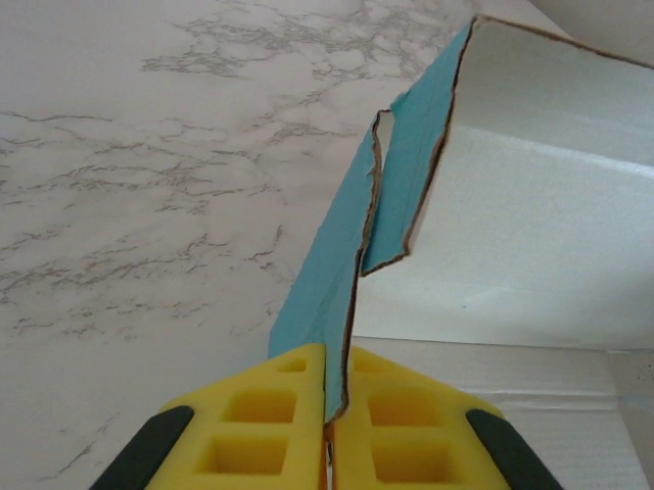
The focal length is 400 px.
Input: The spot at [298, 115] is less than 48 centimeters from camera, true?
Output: yes
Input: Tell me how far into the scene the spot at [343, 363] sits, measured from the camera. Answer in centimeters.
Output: 7.4 centimeters
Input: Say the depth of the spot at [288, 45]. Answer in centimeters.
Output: 30.9 centimeters
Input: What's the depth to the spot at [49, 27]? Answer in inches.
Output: 9.4 inches
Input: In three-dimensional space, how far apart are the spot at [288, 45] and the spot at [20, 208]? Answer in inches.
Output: 8.7 inches
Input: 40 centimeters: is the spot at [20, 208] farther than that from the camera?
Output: no
